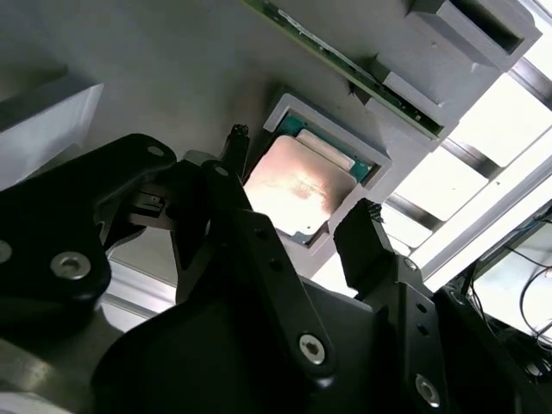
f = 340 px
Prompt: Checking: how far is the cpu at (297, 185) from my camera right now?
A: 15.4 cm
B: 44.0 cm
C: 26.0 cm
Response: A

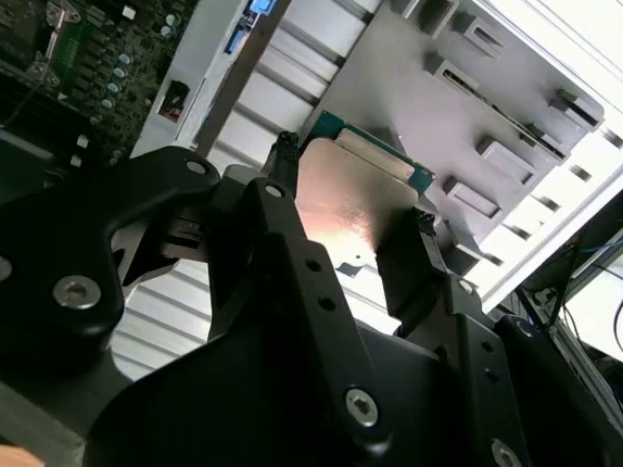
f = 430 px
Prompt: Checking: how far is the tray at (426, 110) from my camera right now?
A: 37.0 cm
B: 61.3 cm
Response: A

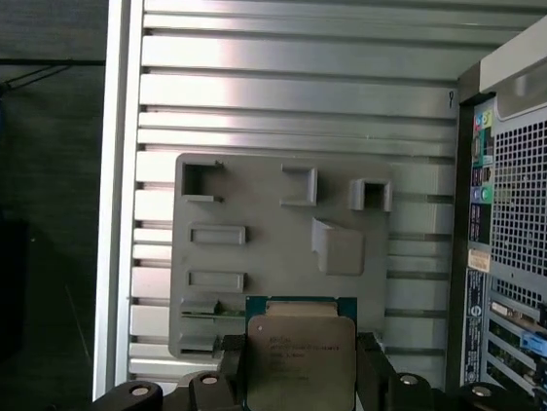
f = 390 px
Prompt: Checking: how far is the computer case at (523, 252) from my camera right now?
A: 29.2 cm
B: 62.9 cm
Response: A

